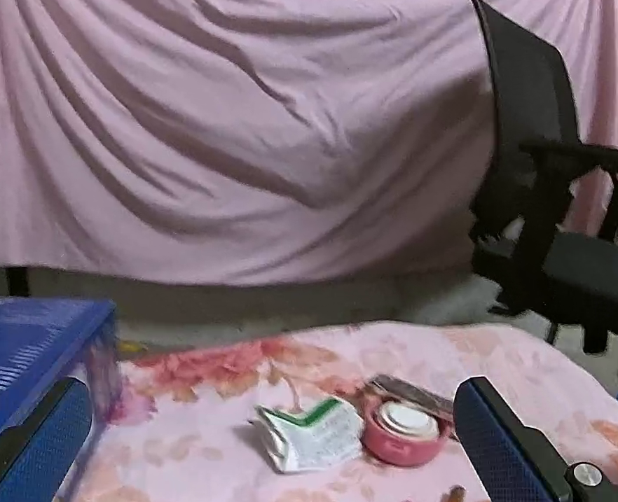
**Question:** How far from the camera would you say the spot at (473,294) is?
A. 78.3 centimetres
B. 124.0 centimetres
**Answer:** B

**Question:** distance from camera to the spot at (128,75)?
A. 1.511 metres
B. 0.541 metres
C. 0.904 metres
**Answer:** C

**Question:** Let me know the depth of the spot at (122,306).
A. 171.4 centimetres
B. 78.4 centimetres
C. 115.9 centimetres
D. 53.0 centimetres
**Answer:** C

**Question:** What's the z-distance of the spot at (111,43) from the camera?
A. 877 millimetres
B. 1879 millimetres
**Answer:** A

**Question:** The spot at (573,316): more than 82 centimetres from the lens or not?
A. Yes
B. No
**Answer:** B

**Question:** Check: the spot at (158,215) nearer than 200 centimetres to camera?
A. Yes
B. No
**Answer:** A

